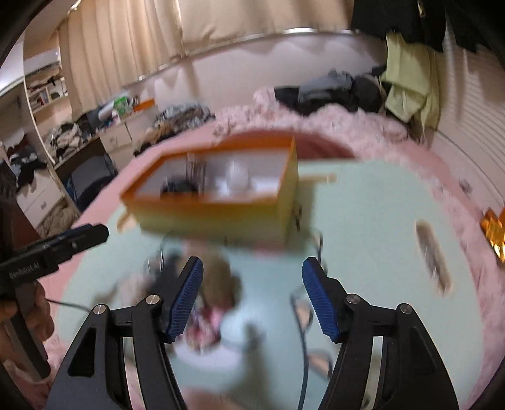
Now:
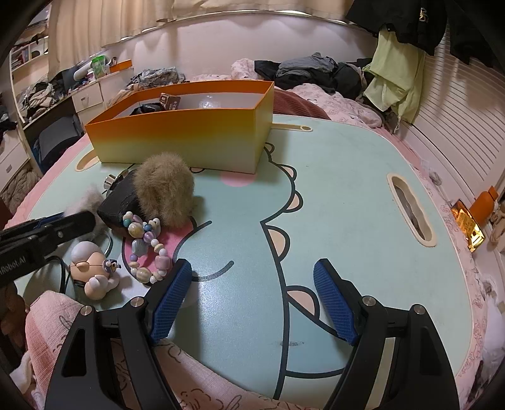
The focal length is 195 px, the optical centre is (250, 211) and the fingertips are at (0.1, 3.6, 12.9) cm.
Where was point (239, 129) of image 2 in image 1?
[264, 214]
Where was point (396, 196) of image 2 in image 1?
[420, 246]
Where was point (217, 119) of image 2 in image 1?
[244, 209]
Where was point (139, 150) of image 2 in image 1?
[175, 224]
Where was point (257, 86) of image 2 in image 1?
[280, 146]
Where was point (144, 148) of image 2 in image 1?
[179, 223]
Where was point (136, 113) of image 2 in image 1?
[168, 194]
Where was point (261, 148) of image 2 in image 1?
[288, 217]
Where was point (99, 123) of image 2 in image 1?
[134, 202]
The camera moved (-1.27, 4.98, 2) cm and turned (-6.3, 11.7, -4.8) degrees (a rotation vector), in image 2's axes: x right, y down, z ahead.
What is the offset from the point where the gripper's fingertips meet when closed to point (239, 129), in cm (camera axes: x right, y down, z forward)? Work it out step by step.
Same point in image 1: (264, 214)
Lens distortion: too large to triangulate
Depth by eye ≈ 14.9 cm
Right of the camera ≈ -1.0 cm
Down from the camera ≈ -6.7 cm
Offset = (right, down, depth) - fingertips = (-1.0, -6.7, 14.9) - (0.1, 3.6, 12.9) = (-1.1, -10.3, 2.0) cm
Would the fingertips close on that exact spot? no
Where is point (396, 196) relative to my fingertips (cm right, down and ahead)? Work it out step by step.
Same point in image 1: (420, 246)
Lens distortion: too large to triangulate
Depth by eye ≈ 16.5 cm
Right of the camera ≈ 15.6 cm
Down from the camera ≈ -1.6 cm
Offset = (right, down, depth) - fingertips = (15.6, -1.6, 16.5) - (0.1, 3.6, 12.9) = (15.5, -5.2, 3.6) cm
Would the fingertips close on that exact spot? no
